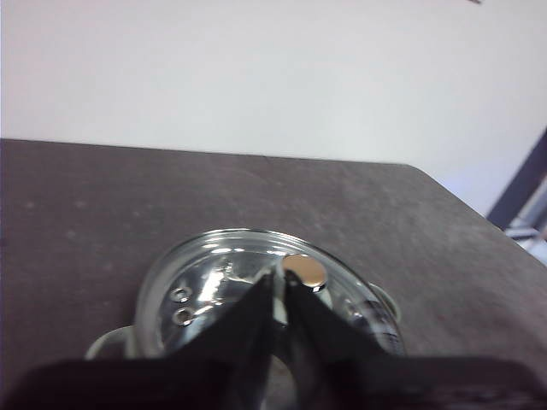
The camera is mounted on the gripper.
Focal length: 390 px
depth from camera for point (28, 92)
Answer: It's roughly 0.649 metres from the lens.
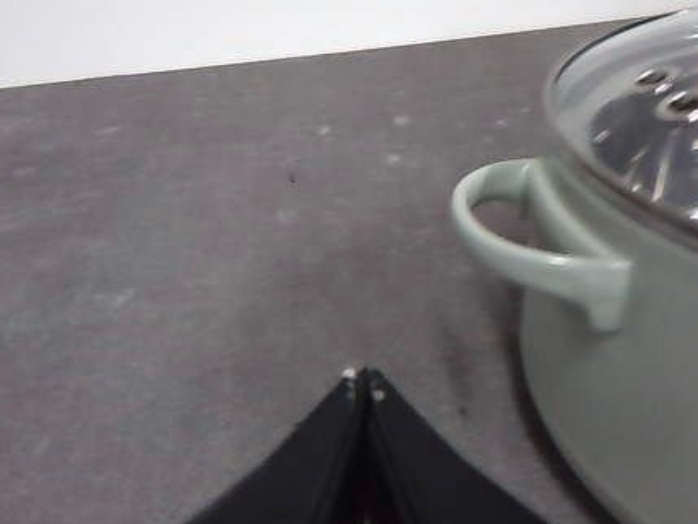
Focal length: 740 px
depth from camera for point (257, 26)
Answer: It's roughly 0.761 metres from the lens.
